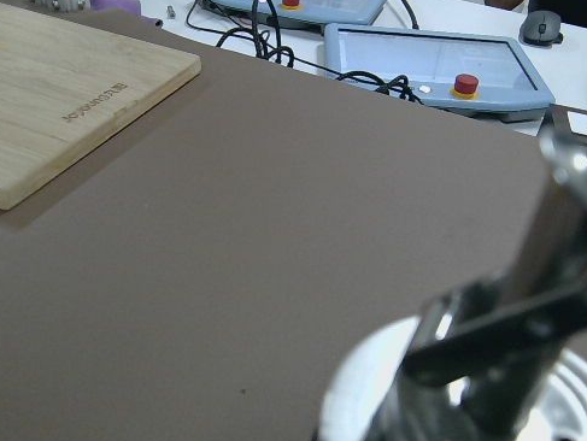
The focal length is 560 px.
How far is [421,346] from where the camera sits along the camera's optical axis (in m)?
0.07

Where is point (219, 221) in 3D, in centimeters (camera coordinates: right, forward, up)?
(-4.8, 36.6, 0.0)

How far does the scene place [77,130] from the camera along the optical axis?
40.8 cm

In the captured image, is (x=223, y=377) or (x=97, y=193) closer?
(x=223, y=377)

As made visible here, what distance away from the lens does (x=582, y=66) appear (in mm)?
881

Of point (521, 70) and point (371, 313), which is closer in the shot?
point (371, 313)

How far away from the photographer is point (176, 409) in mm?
258

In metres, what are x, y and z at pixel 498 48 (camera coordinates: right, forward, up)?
(0.307, 0.830, 0.257)

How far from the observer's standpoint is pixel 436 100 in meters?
0.68

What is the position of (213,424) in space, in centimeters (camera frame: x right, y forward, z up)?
(-3.6, 25.3, -9.3)

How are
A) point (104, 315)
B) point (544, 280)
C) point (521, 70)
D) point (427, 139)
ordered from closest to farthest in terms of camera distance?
point (544, 280) < point (104, 315) < point (427, 139) < point (521, 70)

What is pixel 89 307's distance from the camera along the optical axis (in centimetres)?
30.3

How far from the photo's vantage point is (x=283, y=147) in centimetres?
44.1

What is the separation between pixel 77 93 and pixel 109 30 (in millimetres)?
145

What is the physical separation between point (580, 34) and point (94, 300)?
1.00 meters

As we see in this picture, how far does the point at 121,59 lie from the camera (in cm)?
50.2

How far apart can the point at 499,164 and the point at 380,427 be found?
0.40 metres

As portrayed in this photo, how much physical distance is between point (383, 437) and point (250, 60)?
1.699ft

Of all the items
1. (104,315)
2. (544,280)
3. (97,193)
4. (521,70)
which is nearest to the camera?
(544,280)

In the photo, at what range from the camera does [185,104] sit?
1.584 ft

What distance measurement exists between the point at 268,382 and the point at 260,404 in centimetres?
1.3

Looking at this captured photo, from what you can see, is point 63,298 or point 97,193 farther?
point 97,193

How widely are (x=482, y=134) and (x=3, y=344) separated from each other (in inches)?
15.46
